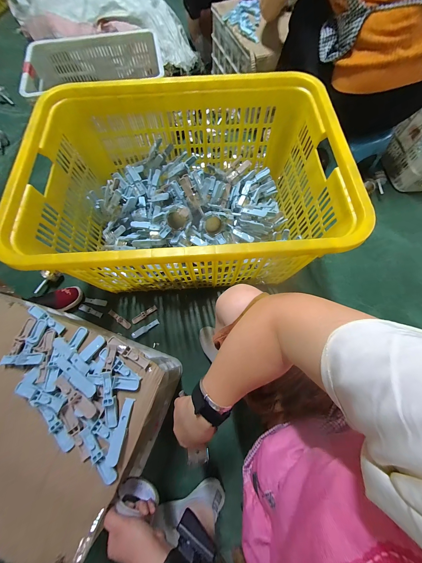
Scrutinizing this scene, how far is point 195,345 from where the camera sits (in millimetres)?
750

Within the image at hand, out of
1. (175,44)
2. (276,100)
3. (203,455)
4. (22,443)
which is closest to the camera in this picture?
(203,455)

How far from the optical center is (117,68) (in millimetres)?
1028

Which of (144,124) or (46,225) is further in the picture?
(144,124)

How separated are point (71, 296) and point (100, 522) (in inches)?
24.91

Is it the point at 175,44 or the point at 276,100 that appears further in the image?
the point at 175,44

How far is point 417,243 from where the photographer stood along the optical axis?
860mm

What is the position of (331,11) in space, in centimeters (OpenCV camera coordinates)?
(40.2, -90.5, 68.6)

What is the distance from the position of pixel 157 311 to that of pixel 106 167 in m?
0.60

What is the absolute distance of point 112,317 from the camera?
0.77 m

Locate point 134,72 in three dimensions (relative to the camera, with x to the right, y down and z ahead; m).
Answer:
(-0.391, -1.072, 1.051)

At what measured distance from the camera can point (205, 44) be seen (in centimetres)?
136.9

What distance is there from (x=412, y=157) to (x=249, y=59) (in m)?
0.84

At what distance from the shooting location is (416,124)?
0.92 m

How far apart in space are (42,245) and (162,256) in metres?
0.35

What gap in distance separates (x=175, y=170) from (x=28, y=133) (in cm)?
38.4

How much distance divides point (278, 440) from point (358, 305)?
671 mm

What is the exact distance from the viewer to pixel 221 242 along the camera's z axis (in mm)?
655

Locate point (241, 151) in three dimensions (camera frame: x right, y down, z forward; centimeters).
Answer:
(12.8, -53.9, 84.9)

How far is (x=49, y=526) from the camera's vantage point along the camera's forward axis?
0.35 meters

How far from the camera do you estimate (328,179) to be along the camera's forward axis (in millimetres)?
552

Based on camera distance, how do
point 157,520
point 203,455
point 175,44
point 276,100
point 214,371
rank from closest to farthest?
point 214,371
point 203,455
point 157,520
point 276,100
point 175,44

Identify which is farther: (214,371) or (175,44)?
(175,44)
